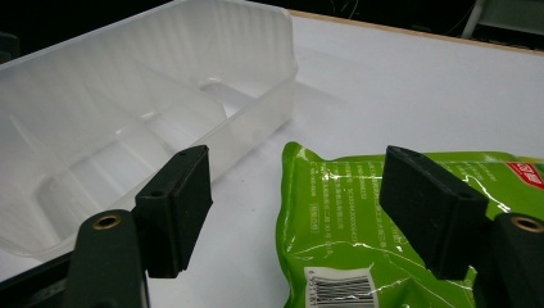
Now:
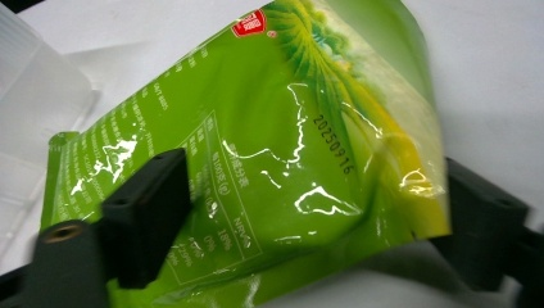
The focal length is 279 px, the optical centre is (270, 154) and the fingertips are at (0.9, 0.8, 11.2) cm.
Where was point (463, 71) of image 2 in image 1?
out of view
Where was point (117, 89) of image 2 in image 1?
[310, 125]
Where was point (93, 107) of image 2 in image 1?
[282, 127]
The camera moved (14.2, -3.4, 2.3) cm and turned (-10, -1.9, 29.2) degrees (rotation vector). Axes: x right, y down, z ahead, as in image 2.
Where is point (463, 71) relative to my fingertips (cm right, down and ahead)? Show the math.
In image 1: out of view, so can't triangulate
Depth ≈ 11.8 cm
Right of the camera = (x − centre x) × depth / focal length = (463 − 270) × 11.8 / 279 = 8.2 cm
Down from the camera = (y − centre y) × depth / focal length = (71 − 154) × 11.8 / 279 = -3.5 cm
Offset = (right, down, depth) − fingertips = (8.2, -3.5, 11.8) − (0.9, 0.8, 11.2) = (7.3, -4.3, 0.6) cm
Would closing now pinch that exact spot? no
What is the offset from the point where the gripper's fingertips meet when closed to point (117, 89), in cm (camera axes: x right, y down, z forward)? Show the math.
In image 1: (310, 125)
Lens distortion: small
With the camera's turn undone = (310, 125) rotated by (10, 1.9, -29.2) degrees = (288, 57)
Parallax in x = 288 − 117 = 171 px
Pixels from centre = 288 − 270 = 18 px
Depth = (focal length × move right − pixels from centre × move ahead) / parallax = (279 × 14.2 − 18 × 2.3) / 171 = (3961.8 − 41.4) / 171 = 3920.4 / 171 = 22.9 cm
Right of the camera ≈ -12.7 cm
Down from the camera ≈ -5.4 cm
Offset = (right, down, depth) − fingertips = (-12.7, -5.4, 22.9) − (0.9, 0.8, 11.2) = (-13.6, -6.2, 11.7) cm
Would closing now pinch that exact spot? no
